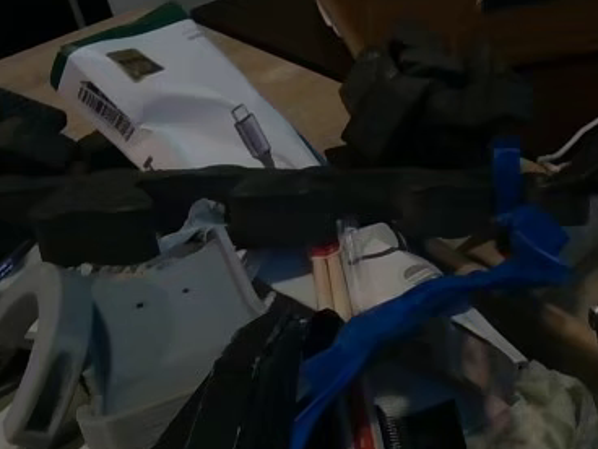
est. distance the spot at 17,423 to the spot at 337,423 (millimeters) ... 67
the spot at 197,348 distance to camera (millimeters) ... 153
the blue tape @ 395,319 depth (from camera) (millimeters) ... 159
